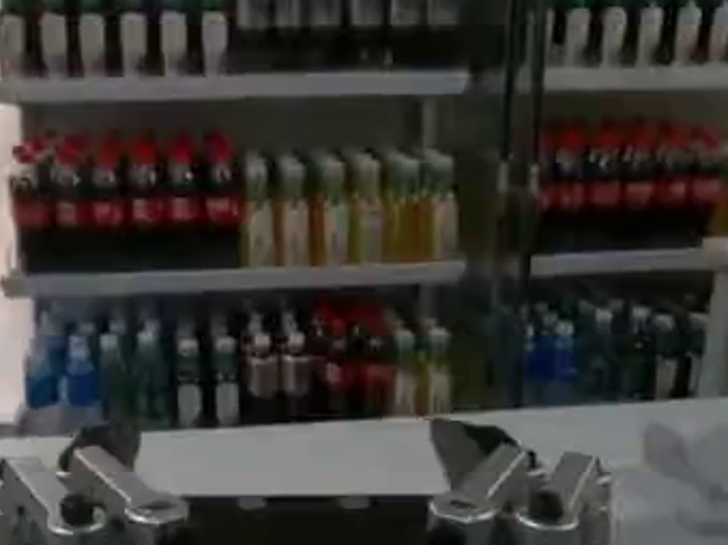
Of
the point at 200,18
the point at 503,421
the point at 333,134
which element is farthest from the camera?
the point at 333,134

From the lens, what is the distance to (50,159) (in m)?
1.25

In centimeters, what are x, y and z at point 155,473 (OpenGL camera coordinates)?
(-16.1, -15.5, -53.0)

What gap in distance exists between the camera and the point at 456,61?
1394 mm

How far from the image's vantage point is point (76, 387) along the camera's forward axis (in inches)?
50.95

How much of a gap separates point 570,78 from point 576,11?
0.12 metres

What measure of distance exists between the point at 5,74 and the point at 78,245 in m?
0.34

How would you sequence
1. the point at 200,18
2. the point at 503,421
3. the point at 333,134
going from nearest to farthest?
the point at 503,421
the point at 200,18
the point at 333,134

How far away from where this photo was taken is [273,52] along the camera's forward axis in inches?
51.58

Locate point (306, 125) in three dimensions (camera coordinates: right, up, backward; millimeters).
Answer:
(-138, 339, -1629)

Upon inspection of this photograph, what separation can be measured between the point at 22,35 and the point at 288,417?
0.88 metres

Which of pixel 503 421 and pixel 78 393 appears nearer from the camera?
pixel 503 421

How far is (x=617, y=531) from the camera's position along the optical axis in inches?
19.83

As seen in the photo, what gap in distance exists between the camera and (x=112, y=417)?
52.40 inches

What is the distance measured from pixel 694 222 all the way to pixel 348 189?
0.72m

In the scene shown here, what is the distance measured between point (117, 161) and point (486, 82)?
27.27 inches

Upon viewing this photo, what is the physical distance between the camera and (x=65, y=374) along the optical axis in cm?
129.8

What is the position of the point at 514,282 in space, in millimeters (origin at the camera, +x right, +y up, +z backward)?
(265, -17, -1353)

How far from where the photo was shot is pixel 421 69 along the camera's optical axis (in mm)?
1378

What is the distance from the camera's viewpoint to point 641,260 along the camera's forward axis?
1491mm

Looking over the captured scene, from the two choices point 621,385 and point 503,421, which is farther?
point 621,385

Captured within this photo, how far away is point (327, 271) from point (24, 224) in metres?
0.57

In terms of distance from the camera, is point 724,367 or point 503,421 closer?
point 503,421
